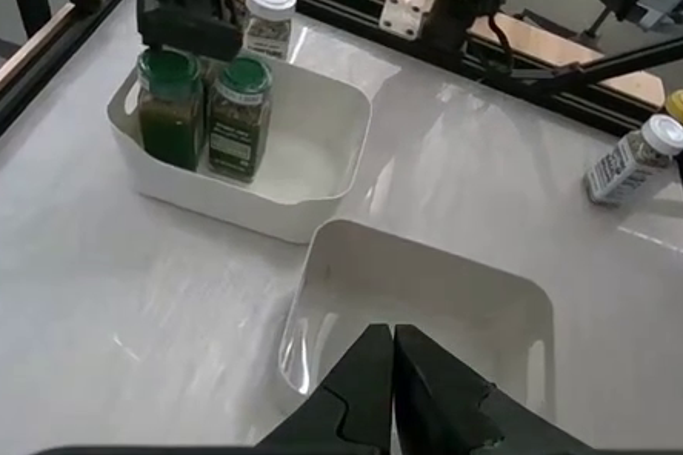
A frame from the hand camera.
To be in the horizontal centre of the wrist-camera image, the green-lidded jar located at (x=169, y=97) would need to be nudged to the right.
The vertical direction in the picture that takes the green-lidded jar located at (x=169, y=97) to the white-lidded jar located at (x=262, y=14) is up.
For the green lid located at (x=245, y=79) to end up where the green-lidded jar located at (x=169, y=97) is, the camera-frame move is 52 millimetres left, 18 millimetres down and 13 millimetres back.
